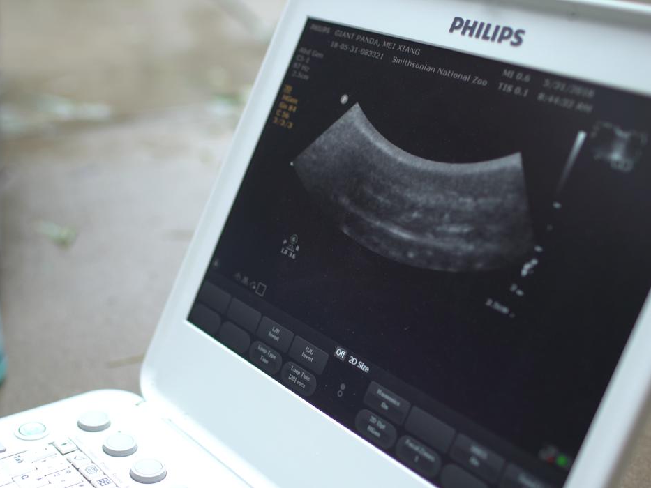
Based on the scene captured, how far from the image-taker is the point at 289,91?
52 centimetres

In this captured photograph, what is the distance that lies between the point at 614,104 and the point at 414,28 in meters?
0.14

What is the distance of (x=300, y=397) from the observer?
48 centimetres

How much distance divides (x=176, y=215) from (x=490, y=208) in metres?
0.73

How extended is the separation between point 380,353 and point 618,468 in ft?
0.48

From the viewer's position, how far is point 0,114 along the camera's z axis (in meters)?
1.37

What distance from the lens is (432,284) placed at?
0.44 meters

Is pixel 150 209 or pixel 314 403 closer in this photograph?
pixel 314 403

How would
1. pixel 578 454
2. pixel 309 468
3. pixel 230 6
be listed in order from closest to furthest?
pixel 578 454 < pixel 309 468 < pixel 230 6

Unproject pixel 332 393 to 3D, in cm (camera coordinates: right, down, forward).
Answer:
(0, 10, 47)

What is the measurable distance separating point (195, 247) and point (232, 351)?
0.09 meters

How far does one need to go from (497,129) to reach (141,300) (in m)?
0.56

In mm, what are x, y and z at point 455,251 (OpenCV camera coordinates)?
(75, 4, 429)

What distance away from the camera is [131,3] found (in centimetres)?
226

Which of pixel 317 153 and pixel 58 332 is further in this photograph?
pixel 58 332

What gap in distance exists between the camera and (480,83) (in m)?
0.44

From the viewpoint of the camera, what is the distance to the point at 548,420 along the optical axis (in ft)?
1.27

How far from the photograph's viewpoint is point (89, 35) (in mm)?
1938

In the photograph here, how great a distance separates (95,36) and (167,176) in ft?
3.06

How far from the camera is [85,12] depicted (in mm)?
2133

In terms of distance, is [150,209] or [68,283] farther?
[150,209]

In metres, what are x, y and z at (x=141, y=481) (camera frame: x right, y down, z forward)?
(-0.12, 0.15, 0.45)

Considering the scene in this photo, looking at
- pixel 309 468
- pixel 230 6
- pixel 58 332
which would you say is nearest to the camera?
pixel 309 468
